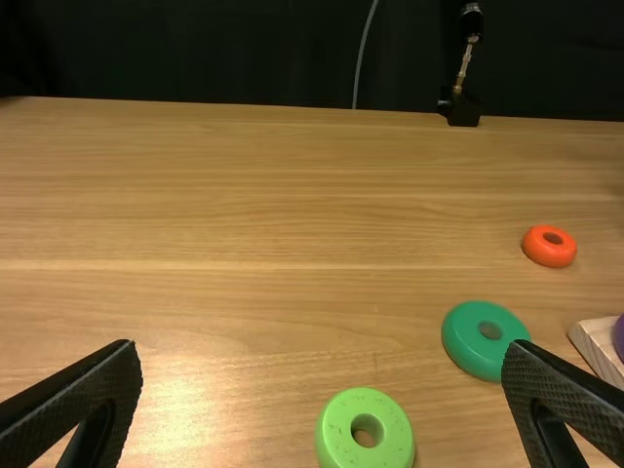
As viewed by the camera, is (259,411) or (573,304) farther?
(573,304)

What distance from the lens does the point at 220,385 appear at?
0.755 feet

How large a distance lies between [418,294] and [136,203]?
27.4cm

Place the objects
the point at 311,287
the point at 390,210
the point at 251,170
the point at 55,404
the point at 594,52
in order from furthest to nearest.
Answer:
the point at 594,52
the point at 251,170
the point at 390,210
the point at 311,287
the point at 55,404

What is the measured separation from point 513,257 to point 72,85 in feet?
2.387

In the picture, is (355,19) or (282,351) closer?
(282,351)

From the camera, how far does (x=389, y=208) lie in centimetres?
38.9

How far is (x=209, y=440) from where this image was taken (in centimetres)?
20.5

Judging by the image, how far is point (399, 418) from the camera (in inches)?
7.91

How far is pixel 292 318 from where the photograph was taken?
27.4 cm

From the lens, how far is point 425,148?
503mm

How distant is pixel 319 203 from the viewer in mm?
389

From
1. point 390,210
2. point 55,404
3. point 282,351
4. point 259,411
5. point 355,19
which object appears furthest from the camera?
point 355,19

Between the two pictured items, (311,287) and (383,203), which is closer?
(311,287)

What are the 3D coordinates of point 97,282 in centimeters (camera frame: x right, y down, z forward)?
(-16.5, 3.8, 28.7)

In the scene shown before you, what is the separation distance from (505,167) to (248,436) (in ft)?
1.421

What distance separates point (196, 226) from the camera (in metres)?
0.346

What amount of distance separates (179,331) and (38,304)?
10.5 cm

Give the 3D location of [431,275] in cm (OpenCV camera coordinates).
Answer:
(9.7, 3.6, 31.7)

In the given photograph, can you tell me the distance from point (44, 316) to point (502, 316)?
316 mm

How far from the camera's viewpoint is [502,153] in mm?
508

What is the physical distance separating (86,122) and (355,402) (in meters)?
0.493

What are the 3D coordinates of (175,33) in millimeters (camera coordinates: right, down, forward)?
(-223, -318, 606)
